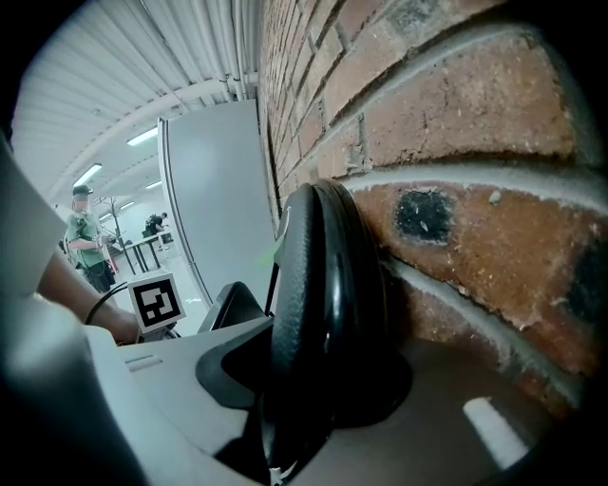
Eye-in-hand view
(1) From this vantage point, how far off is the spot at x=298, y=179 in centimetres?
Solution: about 29.4 cm
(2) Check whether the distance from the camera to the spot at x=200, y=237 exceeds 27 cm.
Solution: yes
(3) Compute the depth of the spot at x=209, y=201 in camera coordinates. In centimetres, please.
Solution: about 62.3 cm
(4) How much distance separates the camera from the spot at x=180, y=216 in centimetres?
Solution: about 59.6 cm
